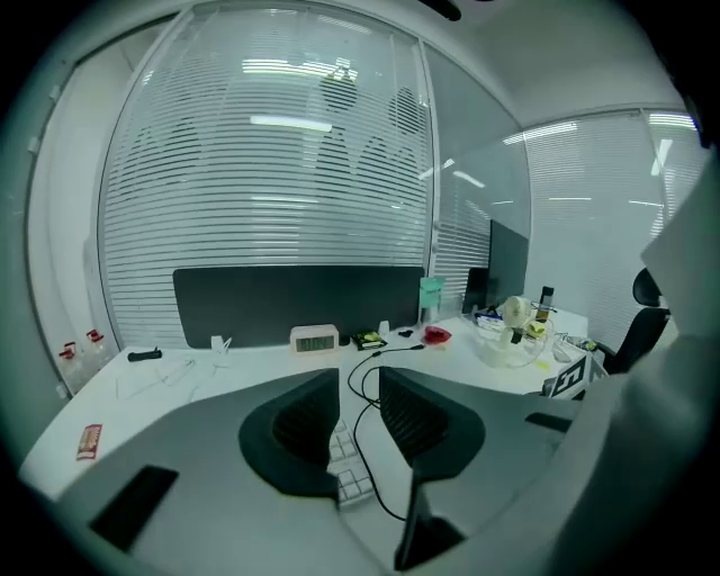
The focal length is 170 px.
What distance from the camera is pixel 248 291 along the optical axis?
16.87 inches

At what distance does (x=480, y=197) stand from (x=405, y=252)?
0.630 metres

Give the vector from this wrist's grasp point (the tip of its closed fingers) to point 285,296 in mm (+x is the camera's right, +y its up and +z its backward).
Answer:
(-226, 27, -360)

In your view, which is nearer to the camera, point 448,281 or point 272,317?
point 272,317

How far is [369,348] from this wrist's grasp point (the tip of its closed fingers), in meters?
0.440

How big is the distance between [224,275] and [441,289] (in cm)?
80.4

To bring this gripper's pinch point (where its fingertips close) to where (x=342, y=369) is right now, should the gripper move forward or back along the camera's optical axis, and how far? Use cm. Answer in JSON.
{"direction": "forward", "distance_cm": 32.7}

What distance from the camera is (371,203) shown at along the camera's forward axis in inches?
21.86

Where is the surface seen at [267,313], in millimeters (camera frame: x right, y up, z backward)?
(-274, -76, -461)

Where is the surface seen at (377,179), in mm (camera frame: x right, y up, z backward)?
(61, 385, -543)

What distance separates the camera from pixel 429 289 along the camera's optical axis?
2.154 feet

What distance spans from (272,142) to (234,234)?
0.311m

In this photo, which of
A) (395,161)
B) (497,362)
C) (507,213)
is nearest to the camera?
(497,362)

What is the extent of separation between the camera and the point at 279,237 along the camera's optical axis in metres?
0.473

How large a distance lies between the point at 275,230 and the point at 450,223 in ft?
2.367

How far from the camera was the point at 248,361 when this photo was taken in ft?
1.392

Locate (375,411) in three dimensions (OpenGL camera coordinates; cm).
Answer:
(3.1, -26.0, -30.9)

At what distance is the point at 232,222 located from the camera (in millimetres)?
410

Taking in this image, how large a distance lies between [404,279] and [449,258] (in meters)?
0.303

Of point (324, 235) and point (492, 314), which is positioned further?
point (492, 314)

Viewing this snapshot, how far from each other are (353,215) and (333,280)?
23.0cm

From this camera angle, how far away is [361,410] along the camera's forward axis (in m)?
0.312

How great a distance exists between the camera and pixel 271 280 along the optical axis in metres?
0.447

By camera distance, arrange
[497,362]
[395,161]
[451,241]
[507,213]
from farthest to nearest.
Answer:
[507,213] → [451,241] → [395,161] → [497,362]

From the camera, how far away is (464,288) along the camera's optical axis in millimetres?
811

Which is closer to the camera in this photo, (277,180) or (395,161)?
(277,180)

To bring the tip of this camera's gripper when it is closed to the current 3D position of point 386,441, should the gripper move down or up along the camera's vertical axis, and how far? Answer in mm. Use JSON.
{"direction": "down", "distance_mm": 223}
